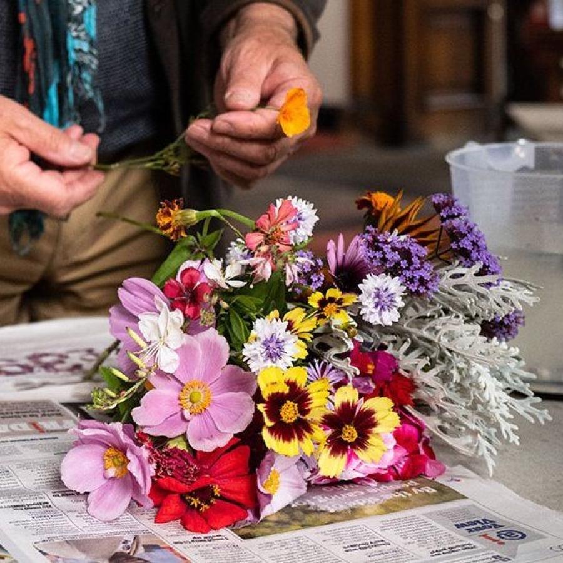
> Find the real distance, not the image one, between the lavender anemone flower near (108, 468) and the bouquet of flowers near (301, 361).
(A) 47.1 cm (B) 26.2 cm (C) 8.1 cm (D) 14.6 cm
(D)
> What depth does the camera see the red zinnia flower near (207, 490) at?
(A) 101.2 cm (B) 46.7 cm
(A)
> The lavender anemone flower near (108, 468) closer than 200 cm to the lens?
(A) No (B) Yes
(B)
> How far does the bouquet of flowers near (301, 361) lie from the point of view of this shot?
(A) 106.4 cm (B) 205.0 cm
(A)
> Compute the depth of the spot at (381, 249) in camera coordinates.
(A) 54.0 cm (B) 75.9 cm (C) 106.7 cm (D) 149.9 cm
(C)
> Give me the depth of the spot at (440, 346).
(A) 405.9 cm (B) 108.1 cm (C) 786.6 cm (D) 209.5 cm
(B)
